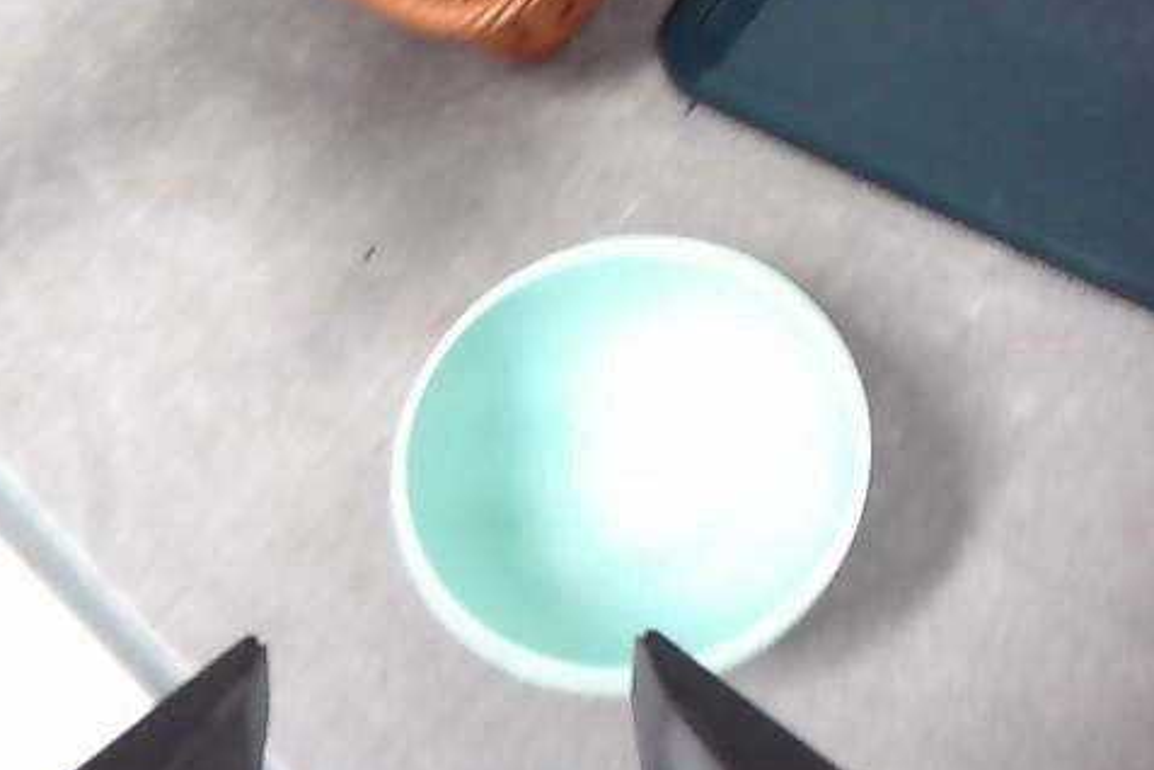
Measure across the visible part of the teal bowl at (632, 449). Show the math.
Physical span ≈ 12.1 cm
Opposite edges: (392, 517), (865, 407)
Apparent span = √((865 − 392)² + (517 − 407)²) = 486 px
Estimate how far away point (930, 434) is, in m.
0.30
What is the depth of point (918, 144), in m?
0.33
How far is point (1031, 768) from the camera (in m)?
0.26
